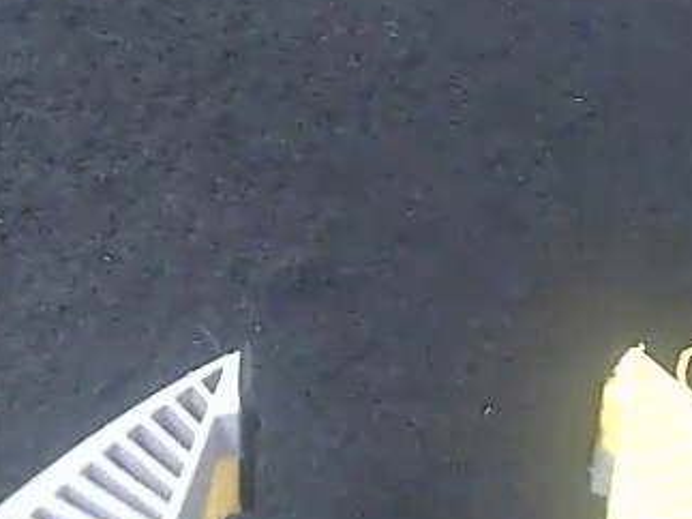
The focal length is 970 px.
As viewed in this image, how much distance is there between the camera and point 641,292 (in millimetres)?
229

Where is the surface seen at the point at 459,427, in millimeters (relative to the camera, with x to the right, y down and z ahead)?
(23, 34, 202)

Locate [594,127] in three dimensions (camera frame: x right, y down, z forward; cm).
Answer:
(6.4, -3.4, 24.9)

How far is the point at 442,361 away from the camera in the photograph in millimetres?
208

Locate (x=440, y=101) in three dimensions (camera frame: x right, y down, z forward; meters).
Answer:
(0.024, -0.039, 0.241)

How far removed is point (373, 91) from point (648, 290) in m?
0.080

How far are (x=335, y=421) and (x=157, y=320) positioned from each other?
0.041 metres

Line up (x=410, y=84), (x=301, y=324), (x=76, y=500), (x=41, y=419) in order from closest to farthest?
(x=76, y=500) < (x=41, y=419) < (x=301, y=324) < (x=410, y=84)

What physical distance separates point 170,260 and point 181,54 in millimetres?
55

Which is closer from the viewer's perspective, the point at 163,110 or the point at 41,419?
the point at 41,419

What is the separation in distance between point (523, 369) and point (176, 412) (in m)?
0.114

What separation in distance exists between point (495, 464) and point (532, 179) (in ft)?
0.237

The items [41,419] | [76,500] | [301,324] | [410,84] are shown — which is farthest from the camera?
[410,84]

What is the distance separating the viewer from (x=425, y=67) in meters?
0.245

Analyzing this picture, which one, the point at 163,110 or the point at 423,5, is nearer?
the point at 163,110

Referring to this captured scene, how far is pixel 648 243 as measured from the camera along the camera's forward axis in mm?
236

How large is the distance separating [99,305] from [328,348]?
0.155 ft

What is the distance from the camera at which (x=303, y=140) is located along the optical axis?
0.740 feet

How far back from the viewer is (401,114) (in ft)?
0.775

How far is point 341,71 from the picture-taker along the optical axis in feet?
0.781

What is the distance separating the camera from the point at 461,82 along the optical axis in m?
0.245

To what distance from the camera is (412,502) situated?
19.3cm

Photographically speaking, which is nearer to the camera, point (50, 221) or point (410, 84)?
point (50, 221)
